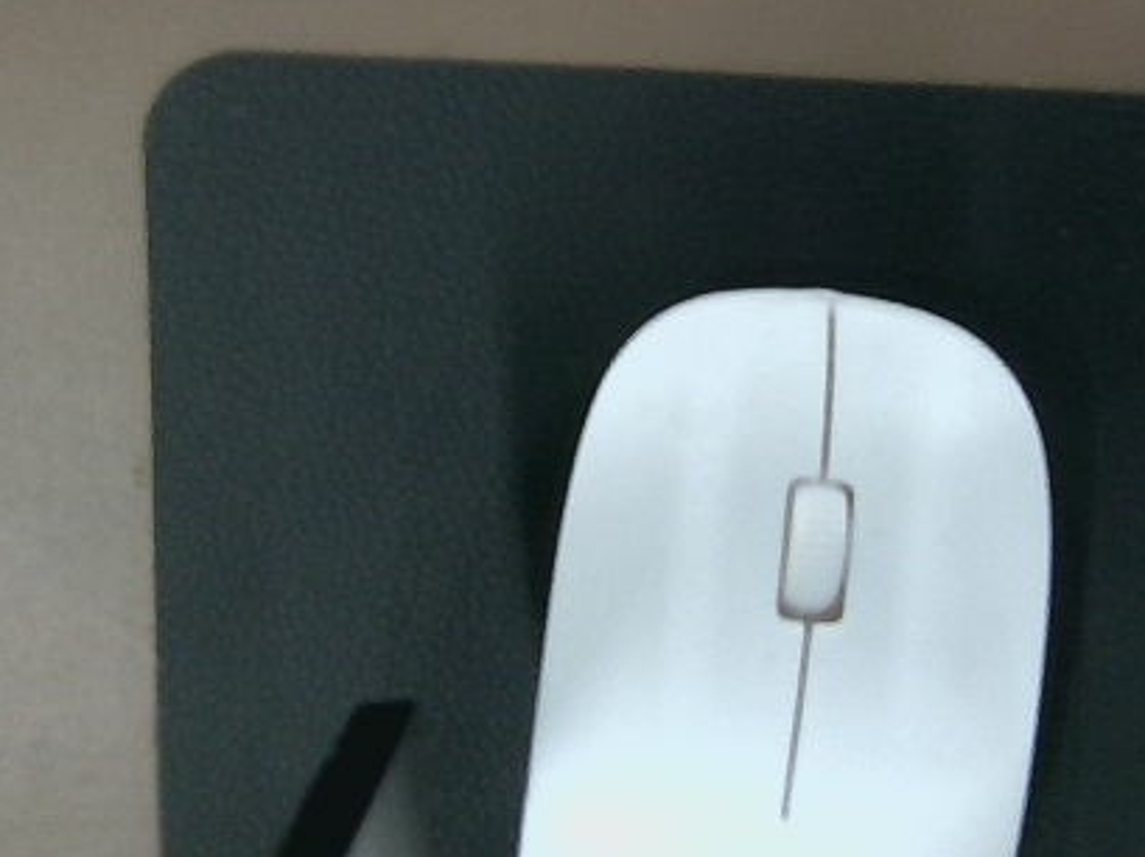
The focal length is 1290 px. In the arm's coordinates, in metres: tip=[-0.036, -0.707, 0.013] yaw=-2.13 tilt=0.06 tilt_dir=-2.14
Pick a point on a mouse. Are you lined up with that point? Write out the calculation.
Mouse: pixel (793, 653)
Where the gripper would land: (812, 732)
Offset right in the image ≈ -0.004 m
Offset up in the image ≈ 0.015 m
Image right, in the arm's axes = (cos(yaw), sin(yaw)) = (cos(-2.13), sin(-2.13)) = (-0.531, -0.848)
Image up, in the arm's axes = (-sin(yaw), cos(yaw)) = (0.848, -0.531)
Move = offset right * image right + offset up * image up = -0.004 * (-0.531, -0.848) + 0.015 * (0.848, -0.531) = (0.015, -0.005) m
Goal = tip + move = (-0.036, -0.707) + (0.015, -0.005) = (-0.021, -0.712) m
Length of the move = sqrt(0.015^2 + (-0.005)^2) = 0.016 m
Lined up (within 0.02 m)? 0.016 < 0.02, so yes
